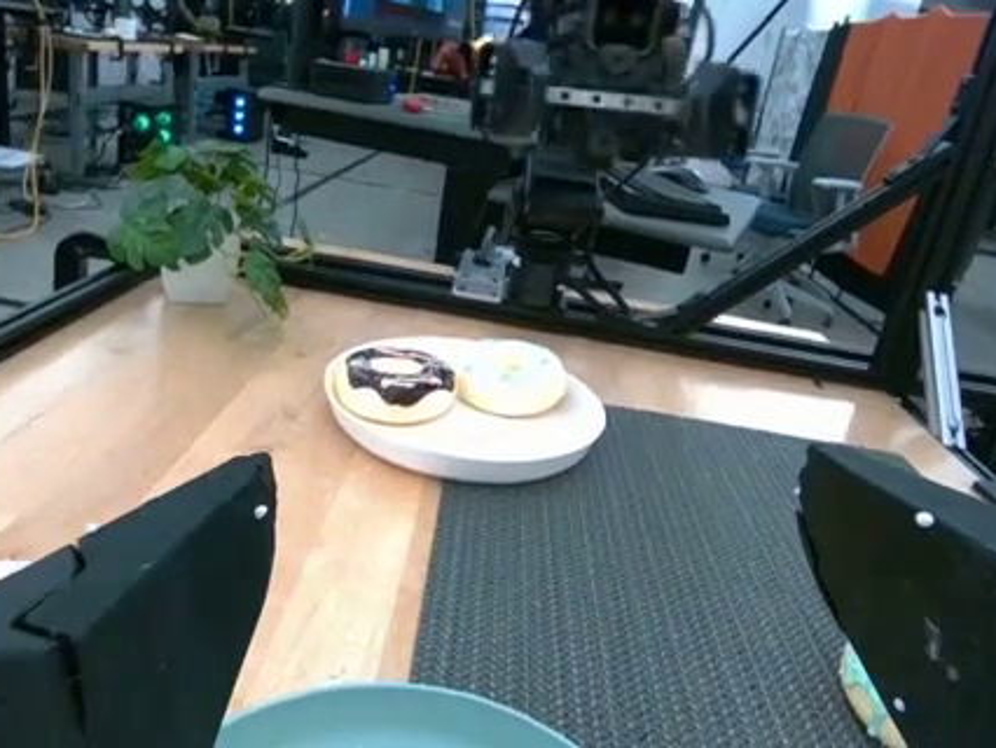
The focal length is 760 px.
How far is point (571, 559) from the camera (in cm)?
41.0
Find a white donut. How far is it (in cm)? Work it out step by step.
Pixel: (515, 382)
Edges: (461, 379), (566, 379)
Span in pixels = 566 - 461 = 105 px
Actual span ≈ 7.8 cm
Depth = focal length × actual span / span in pixels = 760 × 7.8 / 105 = 56.5 cm
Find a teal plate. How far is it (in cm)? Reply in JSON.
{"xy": [349, 714], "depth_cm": 27.6}
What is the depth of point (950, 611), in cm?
7.6
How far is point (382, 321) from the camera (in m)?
0.707
